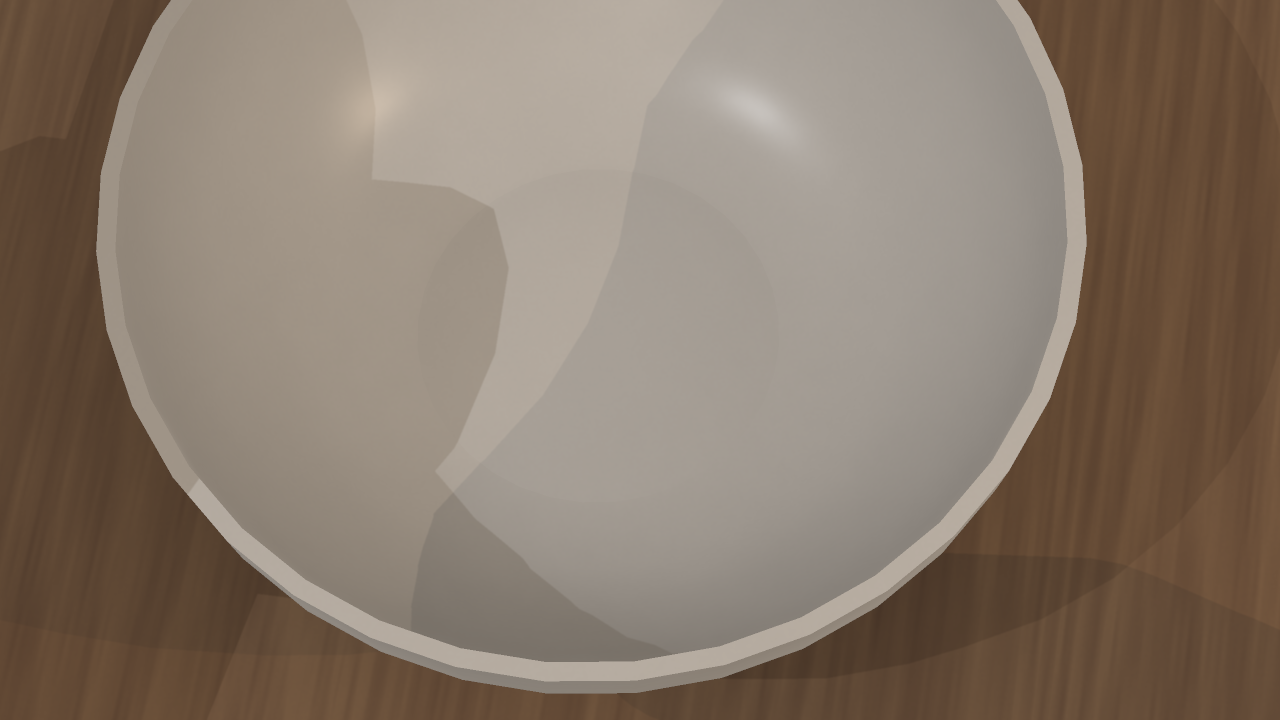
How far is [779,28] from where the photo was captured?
610 mm

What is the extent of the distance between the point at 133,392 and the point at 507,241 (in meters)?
0.088

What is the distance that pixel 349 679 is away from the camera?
1.924 feet

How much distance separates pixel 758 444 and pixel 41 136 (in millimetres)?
139

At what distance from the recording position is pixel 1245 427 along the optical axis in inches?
23.68

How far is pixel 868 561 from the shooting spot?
56.3cm

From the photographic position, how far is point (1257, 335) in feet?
1.994

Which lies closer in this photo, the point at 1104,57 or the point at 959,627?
the point at 959,627

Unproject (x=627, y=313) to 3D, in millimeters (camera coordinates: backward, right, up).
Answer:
(-606, -2, 8)

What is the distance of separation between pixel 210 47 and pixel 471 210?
0.057m

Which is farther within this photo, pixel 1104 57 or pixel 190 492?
pixel 1104 57

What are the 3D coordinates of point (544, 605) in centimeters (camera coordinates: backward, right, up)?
(-57.8, -1.6, -4.0)

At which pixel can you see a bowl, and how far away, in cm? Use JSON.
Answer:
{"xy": [590, 310], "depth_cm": 60.7}

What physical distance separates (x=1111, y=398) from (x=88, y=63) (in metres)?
0.189

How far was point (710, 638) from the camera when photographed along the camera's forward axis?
1.845 feet

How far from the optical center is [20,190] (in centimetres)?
62.1

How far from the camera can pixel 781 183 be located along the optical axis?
61.3 centimetres
